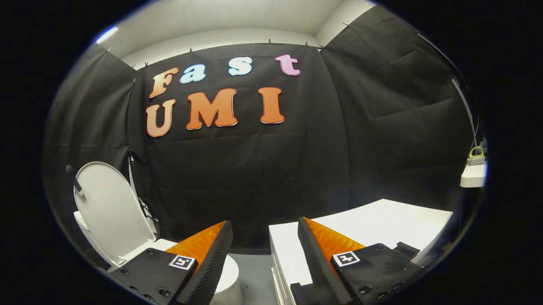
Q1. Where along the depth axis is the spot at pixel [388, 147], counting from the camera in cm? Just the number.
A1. 81.2

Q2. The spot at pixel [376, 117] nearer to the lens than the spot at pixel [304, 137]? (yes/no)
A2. yes

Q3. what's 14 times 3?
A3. 42

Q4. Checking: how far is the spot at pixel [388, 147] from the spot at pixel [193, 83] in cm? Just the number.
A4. 166.3

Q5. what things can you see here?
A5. a black cloth backdrop with colorful letters, a white toilet with its lid up, a white box-like surface, and a gripper with two orange and black fingers.

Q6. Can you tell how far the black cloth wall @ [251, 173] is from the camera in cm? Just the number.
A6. 113.1

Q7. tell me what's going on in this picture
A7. a gripper with orange and black fingers is pointed at a black-draped space with a white toilet on the left, a white surface on the right, and letters spelling "fast umi" on the cloth.

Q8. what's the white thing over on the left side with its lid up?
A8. a toilet

